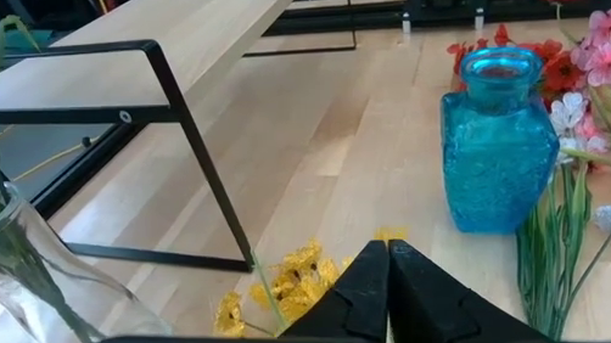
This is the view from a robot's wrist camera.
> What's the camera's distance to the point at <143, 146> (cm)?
49.9
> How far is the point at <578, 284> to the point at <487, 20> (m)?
0.458
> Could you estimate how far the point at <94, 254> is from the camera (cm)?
36.3
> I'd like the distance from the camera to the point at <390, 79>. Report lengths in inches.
19.9
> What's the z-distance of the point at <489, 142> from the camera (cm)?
23.0
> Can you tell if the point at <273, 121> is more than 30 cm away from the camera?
yep
